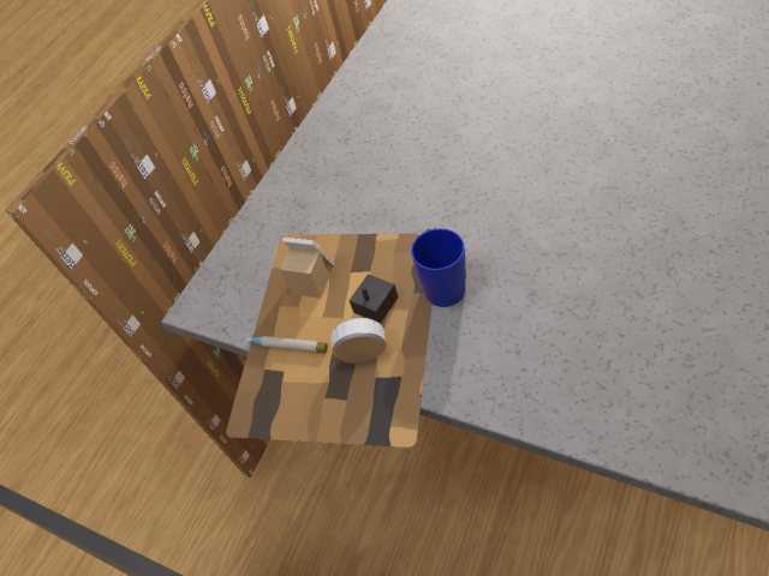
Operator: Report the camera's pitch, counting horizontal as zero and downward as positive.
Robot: 52°
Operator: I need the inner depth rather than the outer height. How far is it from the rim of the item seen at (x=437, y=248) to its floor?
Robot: 11cm
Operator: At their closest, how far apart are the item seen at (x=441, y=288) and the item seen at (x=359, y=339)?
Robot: 10cm
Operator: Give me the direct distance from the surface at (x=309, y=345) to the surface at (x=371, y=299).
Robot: 13cm
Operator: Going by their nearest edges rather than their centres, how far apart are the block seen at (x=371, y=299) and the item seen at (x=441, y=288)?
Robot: 4cm
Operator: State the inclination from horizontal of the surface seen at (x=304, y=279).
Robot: 89°
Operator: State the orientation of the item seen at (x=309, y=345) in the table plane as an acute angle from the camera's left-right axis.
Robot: 13°
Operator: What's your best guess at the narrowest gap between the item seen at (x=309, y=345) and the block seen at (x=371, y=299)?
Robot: 7cm
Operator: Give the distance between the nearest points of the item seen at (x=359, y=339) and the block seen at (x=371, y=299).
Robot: 3cm
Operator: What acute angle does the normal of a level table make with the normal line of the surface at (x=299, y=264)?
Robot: 0°
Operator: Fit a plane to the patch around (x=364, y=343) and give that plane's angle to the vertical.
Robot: 0°
